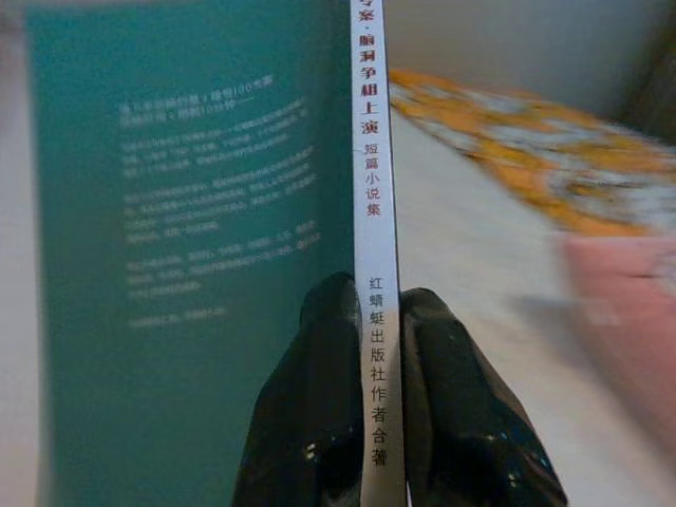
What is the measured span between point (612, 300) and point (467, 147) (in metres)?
0.59

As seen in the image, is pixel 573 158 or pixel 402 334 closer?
pixel 402 334

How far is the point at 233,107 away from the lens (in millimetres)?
145

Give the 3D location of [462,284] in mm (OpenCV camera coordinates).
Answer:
(148, 35, 523)

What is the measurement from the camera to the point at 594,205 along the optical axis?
78.3cm

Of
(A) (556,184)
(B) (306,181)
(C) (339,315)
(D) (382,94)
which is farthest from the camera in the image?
(A) (556,184)

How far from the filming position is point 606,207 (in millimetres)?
787

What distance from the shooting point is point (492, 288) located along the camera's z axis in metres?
0.53

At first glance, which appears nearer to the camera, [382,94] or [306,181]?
[382,94]

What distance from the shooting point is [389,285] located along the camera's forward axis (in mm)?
88

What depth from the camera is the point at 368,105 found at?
0.332 ft

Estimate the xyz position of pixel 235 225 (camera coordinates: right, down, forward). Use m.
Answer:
(-0.034, -0.010, 0.137)

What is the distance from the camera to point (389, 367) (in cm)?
8.2

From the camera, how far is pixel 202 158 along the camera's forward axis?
145 mm

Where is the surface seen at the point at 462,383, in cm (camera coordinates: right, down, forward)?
(1.8, 1.9, 6.4)

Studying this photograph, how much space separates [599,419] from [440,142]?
0.67 m

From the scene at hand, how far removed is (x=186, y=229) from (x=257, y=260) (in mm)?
28

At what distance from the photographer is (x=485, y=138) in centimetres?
98.5

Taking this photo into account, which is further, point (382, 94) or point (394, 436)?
point (382, 94)

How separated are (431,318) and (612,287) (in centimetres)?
40.1

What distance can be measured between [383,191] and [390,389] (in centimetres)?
4.2

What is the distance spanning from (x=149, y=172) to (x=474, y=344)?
0.12 metres

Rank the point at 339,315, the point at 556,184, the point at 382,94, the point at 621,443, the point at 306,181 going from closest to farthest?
the point at 339,315, the point at 382,94, the point at 306,181, the point at 621,443, the point at 556,184
